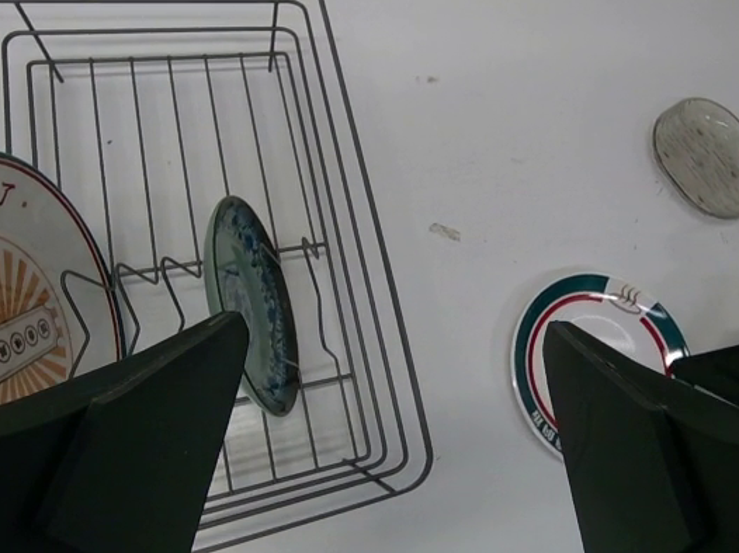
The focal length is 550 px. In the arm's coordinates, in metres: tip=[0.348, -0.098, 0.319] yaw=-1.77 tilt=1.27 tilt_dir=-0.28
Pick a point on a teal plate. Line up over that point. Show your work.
Teal plate: at (243, 275)
Going straight down, the gripper lands at: (302, 429)
Error right in the image ≈ -0.054 m
Error up in the image ≈ 0.098 m
Image right, in the arm's axes = (cos(yaw), sin(yaw)) = (cos(-1.77), sin(-1.77)) = (-0.198, -0.980)
Image up, in the arm's axes = (-sin(yaw), cos(yaw)) = (0.980, -0.198)
Move = error right * image right + error up * image up = -0.054 * (-0.198, -0.980) + 0.098 * (0.980, -0.198) = (0.107, 0.034) m
Target = tip + move = (0.348, -0.098) + (0.107, 0.034) = (0.455, -0.064) m
Length of the move = sqrt(0.107^2 + 0.034^2) = 0.112 m
Lined up already (within 0.02 m)? 0.112 >= 0.02, so no
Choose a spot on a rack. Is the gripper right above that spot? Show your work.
Rack: at (169, 82)
Going straight down, the gripper lands at: (302, 429)
Error right in the image ≈ -0.143 m
Error up in the image ≈ 0.289 m
Image right, in the arm's axes = (cos(yaw), sin(yaw)) = (cos(-1.77), sin(-1.77)) = (-0.198, -0.980)
Image up, in the arm's axes = (-sin(yaw), cos(yaw)) = (0.980, -0.198)
Move = error right * image right + error up * image up = -0.143 * (-0.198, -0.980) + 0.289 * (0.980, -0.198) = (0.312, 0.083) m
Target = tip + move = (0.348, -0.098) + (0.312, 0.083) = (0.660, -0.015) m
Length of the move = sqrt(0.312^2 + 0.083^2) = 0.323 m
Lined up (within 0.02 m)? 0.323 >= 0.02, so no
